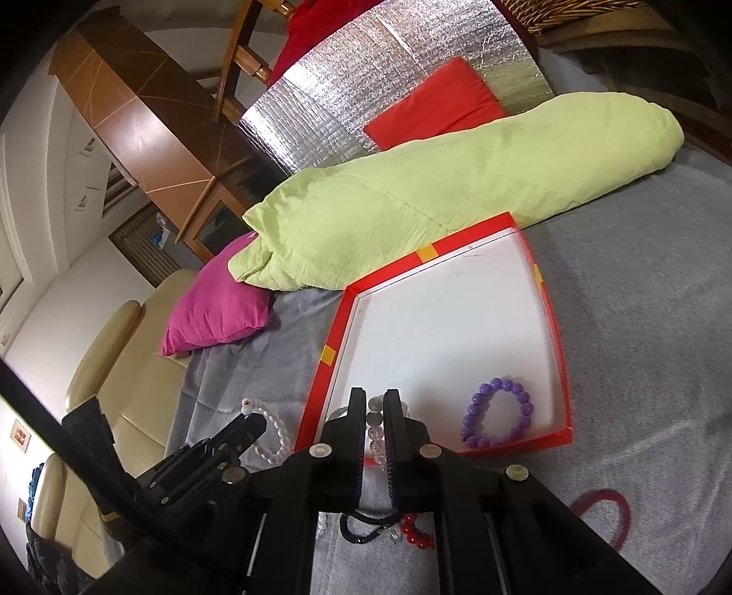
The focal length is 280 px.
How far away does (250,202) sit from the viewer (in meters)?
0.895

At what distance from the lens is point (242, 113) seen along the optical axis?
2.673 feet

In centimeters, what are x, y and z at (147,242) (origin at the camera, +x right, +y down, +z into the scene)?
(-369.2, -133.1, 340.9)

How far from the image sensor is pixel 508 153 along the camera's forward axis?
0.909 ft

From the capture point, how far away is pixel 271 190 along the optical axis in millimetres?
989

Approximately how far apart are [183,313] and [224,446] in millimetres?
623

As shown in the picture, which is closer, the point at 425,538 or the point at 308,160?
the point at 425,538

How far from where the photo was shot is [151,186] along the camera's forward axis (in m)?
0.843

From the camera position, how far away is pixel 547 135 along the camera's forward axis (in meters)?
0.241

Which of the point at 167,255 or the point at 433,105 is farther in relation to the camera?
the point at 167,255

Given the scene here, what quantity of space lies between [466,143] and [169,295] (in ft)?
3.726

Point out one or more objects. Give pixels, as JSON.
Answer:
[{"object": "clear bead bracelet", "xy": [375, 430]}, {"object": "purple bead bracelet", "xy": [498, 412]}]

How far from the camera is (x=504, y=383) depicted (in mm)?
192

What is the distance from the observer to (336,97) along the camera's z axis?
2.315 ft

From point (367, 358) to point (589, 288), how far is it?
0.256 meters

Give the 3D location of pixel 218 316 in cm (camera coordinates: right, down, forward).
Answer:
(-37.5, -1.7, 62.2)

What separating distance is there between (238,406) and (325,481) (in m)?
0.516

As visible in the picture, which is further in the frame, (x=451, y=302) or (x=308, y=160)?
(x=308, y=160)
